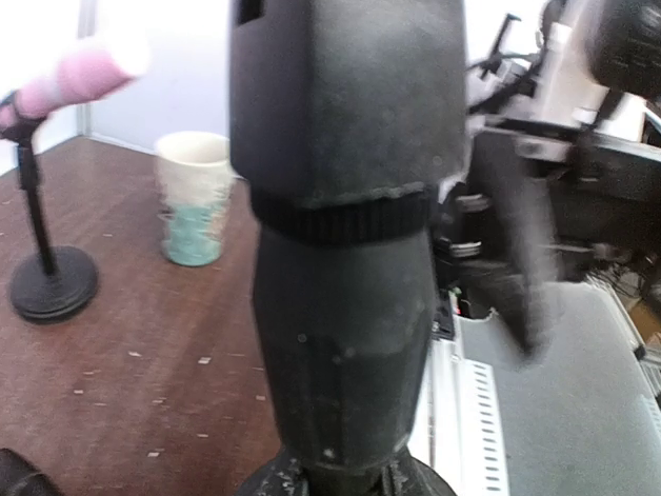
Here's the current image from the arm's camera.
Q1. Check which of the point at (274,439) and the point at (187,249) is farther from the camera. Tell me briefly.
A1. The point at (187,249).

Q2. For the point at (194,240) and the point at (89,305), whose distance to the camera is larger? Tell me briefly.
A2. It's the point at (194,240).

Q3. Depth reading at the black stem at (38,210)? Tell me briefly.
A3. Approximately 257 millimeters.

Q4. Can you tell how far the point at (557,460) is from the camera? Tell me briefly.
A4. The camera is 286 millimeters from the point at (557,460).

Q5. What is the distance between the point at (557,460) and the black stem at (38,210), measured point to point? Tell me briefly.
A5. approx 593 millimeters

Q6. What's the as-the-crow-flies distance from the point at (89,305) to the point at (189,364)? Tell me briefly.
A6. The distance is about 133 millimeters.

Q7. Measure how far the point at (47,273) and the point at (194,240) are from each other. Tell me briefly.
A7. About 174 millimeters apart.

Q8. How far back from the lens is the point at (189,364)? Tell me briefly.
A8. Approximately 300 millimeters.

